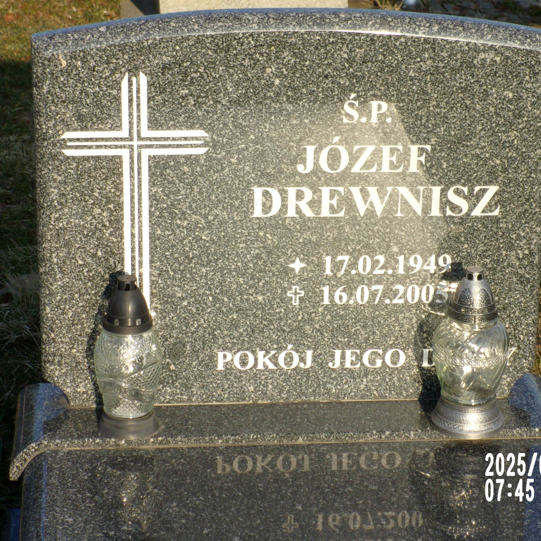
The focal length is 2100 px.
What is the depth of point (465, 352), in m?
3.11
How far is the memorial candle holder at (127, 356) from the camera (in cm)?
313.7
